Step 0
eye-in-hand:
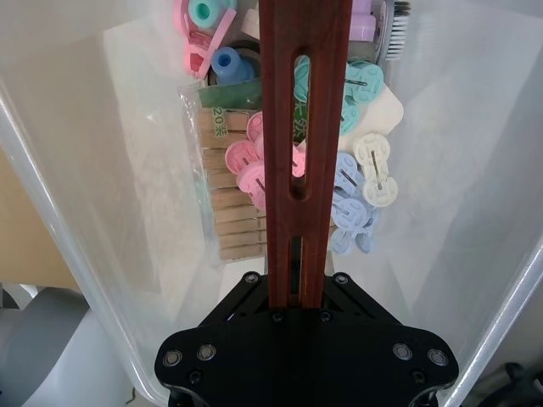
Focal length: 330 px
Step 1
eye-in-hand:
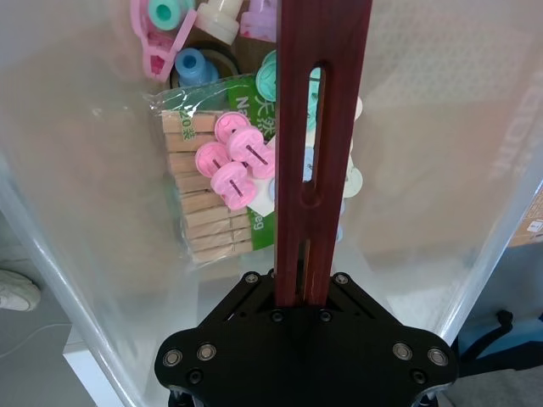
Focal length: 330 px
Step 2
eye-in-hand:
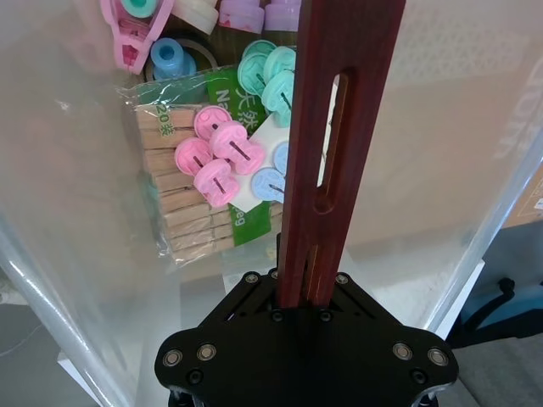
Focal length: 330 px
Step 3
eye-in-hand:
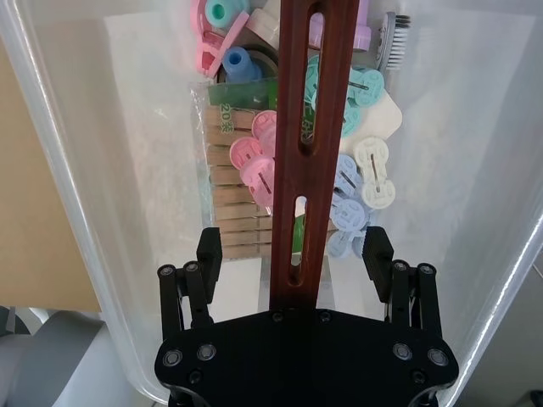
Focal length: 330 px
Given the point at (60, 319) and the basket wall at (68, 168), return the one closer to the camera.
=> I'd say the basket wall at (68, 168).
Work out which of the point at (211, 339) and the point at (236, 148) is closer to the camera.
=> The point at (211, 339) is in front.
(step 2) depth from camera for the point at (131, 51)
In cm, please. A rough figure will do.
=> I'd estimate 19 cm.
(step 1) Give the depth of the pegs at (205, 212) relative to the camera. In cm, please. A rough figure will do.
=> 26 cm, roughly.
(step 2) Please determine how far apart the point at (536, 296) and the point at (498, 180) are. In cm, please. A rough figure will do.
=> About 156 cm.
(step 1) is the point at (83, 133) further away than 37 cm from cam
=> No
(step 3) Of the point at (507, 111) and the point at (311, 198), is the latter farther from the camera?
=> No
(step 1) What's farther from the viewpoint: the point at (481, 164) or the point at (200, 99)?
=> The point at (481, 164), I'd say.
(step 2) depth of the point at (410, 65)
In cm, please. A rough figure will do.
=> I'd estimate 26 cm.
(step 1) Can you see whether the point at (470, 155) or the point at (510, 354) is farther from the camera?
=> The point at (510, 354) is the more distant one.
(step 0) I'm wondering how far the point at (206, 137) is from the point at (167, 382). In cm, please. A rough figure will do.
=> I'd say 15 cm.
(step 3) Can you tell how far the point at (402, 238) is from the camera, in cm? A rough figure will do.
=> The depth is 31 cm.
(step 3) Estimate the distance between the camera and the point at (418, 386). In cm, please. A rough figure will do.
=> The point at (418, 386) sits about 10 cm away.
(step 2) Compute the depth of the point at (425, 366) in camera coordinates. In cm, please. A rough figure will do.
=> I'd say 10 cm.
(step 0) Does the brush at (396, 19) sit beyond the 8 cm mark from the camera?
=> Yes
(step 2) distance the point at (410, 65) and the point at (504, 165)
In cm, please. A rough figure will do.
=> It's about 19 cm.
